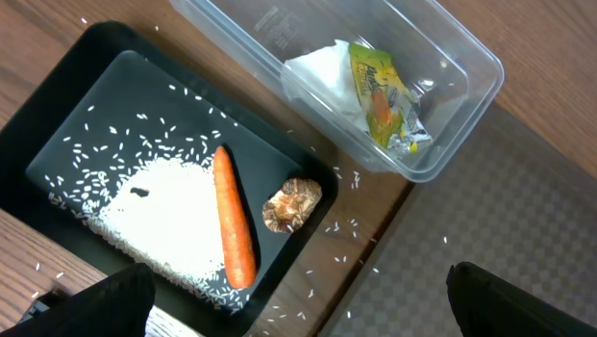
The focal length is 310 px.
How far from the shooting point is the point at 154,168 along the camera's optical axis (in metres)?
0.315

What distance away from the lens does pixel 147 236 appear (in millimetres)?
309

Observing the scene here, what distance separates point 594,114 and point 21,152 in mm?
639

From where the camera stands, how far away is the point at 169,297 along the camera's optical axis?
0.304m

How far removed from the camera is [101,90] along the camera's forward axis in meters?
0.316

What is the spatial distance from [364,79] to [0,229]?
38.0 centimetres

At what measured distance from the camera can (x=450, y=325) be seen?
13.17 inches

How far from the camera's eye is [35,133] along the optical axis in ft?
0.985

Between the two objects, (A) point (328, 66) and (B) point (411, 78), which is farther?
(B) point (411, 78)

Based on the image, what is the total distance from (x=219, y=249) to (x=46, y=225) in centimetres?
16.6

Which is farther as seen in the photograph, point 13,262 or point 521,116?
point 521,116

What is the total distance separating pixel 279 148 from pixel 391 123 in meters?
0.130

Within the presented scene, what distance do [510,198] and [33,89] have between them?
0.522m

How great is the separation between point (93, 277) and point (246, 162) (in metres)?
0.185

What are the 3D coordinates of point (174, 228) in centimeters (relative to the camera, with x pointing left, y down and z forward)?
(12.4, 6.0, 31.2)

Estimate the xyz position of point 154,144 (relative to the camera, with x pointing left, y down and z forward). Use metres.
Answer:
(0.146, -0.024, 0.316)

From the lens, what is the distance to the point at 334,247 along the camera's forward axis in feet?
1.082

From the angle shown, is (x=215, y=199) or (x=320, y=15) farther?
(x=320, y=15)

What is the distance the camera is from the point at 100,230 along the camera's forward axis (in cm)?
30.6

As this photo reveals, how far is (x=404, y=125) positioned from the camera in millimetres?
236

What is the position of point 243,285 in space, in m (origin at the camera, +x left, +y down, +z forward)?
(0.051, 0.109, 0.292)
